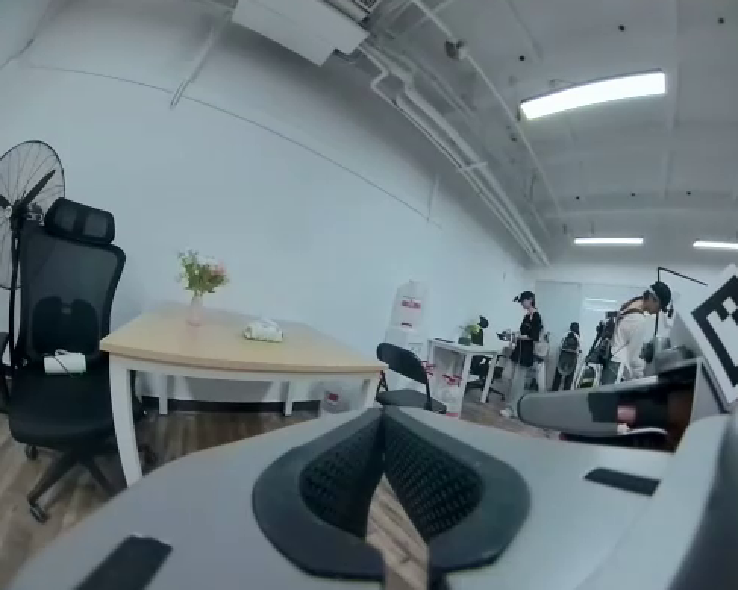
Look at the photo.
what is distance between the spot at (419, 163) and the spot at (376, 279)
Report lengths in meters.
1.50

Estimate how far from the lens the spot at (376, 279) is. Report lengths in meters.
2.14

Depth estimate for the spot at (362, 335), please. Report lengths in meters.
2.09

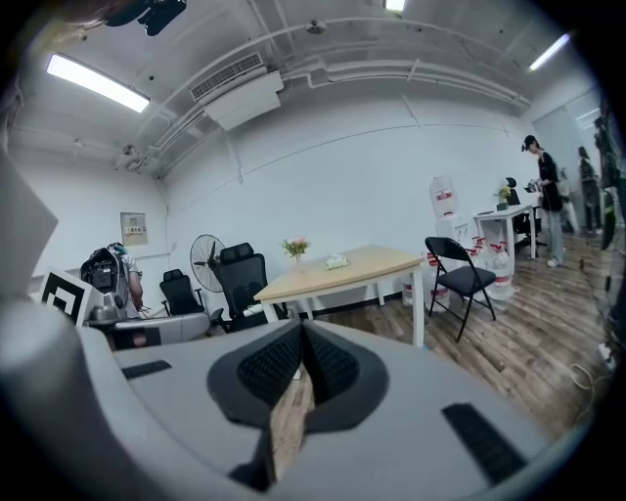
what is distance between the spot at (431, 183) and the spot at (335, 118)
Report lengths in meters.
1.45

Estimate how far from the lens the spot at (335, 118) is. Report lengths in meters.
1.55

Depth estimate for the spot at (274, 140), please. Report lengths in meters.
1.71

